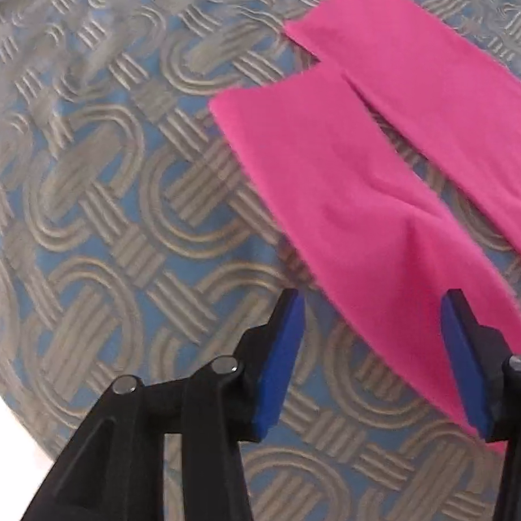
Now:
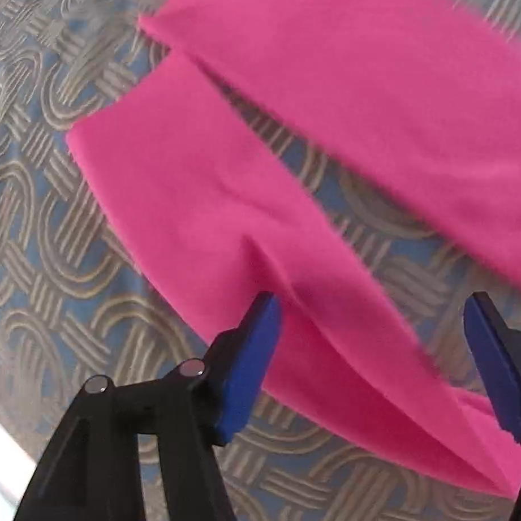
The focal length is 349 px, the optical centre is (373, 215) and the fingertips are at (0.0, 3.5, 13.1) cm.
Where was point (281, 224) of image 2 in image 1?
[434, 220]
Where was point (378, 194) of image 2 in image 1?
[476, 213]
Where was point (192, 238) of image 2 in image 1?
[342, 219]
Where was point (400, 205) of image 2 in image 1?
[492, 224]
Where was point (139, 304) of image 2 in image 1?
[266, 272]
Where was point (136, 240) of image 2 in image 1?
[286, 212]
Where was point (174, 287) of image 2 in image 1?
[323, 260]
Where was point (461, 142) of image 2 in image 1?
out of view
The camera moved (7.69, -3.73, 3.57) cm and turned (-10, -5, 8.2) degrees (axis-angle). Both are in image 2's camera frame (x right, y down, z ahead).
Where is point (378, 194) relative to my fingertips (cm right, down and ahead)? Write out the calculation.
In image 1: (476, 213)
Lens distortion: small
Without the rotation = (476, 213) rotated by (10, 5, -8.2) degrees = (507, 133)
Parallax in x = 507 - 378 = 129 px
Pixels from centre = 507 - 373 = 134 px
Depth = (focal length × move right - pixels from centre × move ahead) / parallax = (349 × 7.69 - 134 × 3.57) / 129 = (2683.81 - 478.38) / 129 = 2205.43 / 129 = 17.1 cm
Right of the camera = (x - centre x) × depth / focal length = (378 - 373) × 17.1 / 349 = 0.2 cm
Down from the camera = (y - centre y) × depth / focal length = (194 - 215) × 17.1 / 349 = -1.0 cm
Offset = (right, down, depth) - fingertips = (0.2, -1.0, 17.1) - (0.0, 3.5, 13.1) = (0.2, -4.5, 4.0) cm
Between the fingers? no
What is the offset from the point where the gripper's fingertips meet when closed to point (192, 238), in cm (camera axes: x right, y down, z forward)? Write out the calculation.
In image 1: (342, 219)
Lens distortion: too large to triangulate
Depth by eye ≈ 13.9 cm
Right of the camera ≈ -8.0 cm
Down from the camera ≈ 1.0 cm
Offset = (right, down, depth) - fingertips = (-8.0, 1.0, 13.9) - (0.0, 3.5, 13.1) = (-8.0, -2.5, 0.8) cm
Between the fingers? no
